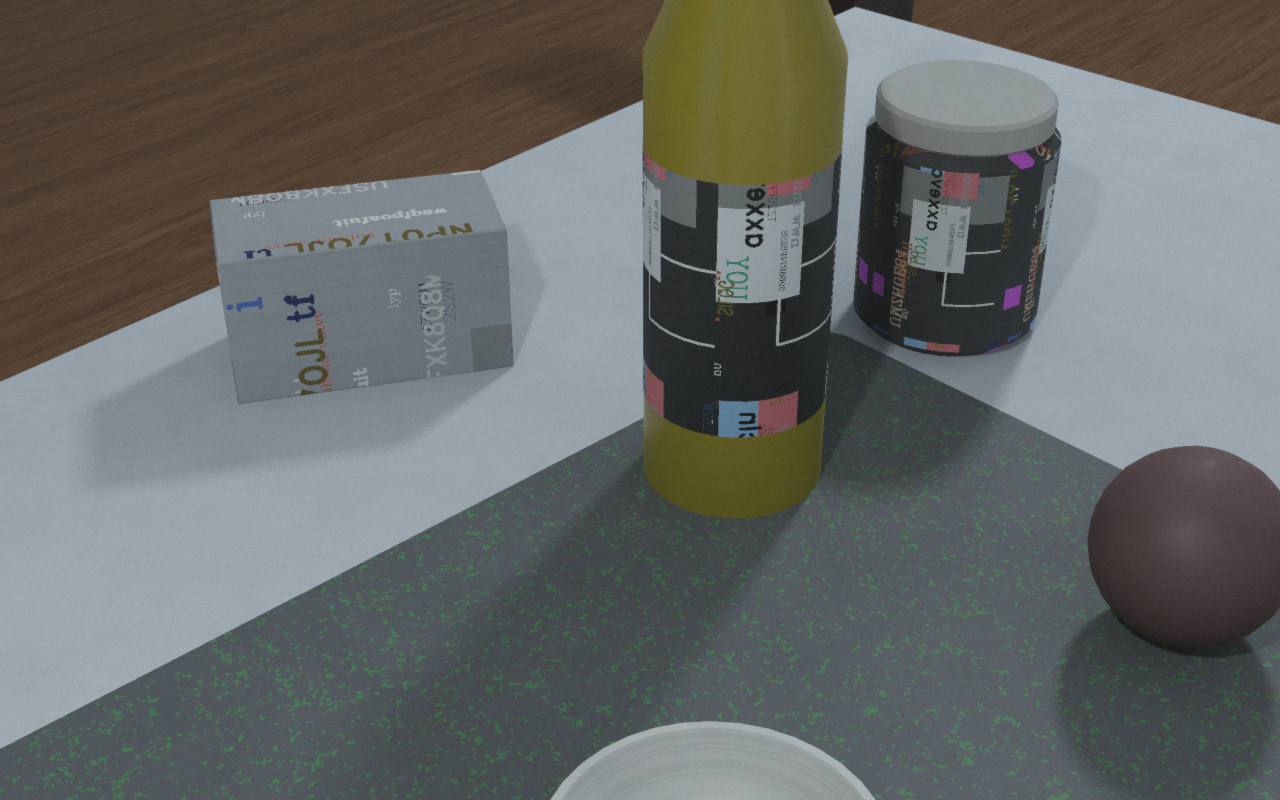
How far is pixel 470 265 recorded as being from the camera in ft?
2.50

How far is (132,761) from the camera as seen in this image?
57.9 cm

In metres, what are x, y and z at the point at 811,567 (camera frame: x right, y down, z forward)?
(0.068, 0.066, 0.667)

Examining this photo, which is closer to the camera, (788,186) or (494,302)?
(788,186)

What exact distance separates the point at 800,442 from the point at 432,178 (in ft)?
0.77

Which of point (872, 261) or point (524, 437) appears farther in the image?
point (872, 261)

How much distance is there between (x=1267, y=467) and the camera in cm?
72.5

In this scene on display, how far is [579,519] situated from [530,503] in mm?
24

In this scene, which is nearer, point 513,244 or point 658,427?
point 658,427

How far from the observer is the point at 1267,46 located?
114.86 inches

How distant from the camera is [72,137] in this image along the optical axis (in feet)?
8.55

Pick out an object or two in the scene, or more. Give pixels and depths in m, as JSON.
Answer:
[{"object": "ball", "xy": [1189, 546], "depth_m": 0.583}, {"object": "jar", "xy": [956, 206], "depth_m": 0.755}]

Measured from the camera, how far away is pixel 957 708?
60.0 centimetres

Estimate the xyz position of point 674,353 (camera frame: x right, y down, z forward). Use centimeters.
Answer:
(1.4, -1.8, 66.4)

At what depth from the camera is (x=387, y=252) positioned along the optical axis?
2.454ft

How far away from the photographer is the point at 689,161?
61.6cm

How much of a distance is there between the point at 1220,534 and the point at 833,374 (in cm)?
24.1

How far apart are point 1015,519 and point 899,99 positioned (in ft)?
0.66
